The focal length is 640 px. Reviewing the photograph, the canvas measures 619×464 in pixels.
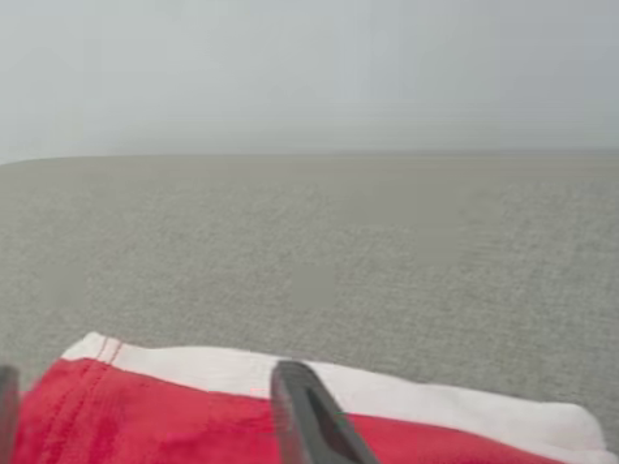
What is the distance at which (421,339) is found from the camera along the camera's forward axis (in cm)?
26.3

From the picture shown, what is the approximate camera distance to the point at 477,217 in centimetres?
33.4

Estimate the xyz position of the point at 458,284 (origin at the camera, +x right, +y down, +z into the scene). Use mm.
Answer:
(61, 23, 289)

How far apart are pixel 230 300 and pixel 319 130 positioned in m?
0.31

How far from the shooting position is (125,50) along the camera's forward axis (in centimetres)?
65.2

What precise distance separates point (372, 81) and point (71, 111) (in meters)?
0.36

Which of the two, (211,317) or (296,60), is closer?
(211,317)

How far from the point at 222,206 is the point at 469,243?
17.1cm

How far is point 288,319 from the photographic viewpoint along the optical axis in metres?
0.30

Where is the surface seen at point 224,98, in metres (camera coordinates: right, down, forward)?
(-0.080, -0.123, 0.632)

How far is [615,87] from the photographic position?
489 mm

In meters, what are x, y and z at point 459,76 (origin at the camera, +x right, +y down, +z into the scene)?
(0.105, -0.109, 0.530)

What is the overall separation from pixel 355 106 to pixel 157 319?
0.31 meters

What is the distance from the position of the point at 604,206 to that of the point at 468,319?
0.09 metres

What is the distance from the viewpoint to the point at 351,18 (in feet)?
1.77

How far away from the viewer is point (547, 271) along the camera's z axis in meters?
0.28

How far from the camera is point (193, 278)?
1.159 feet

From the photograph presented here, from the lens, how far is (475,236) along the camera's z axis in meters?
0.32

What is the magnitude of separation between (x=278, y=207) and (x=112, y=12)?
1.135 feet
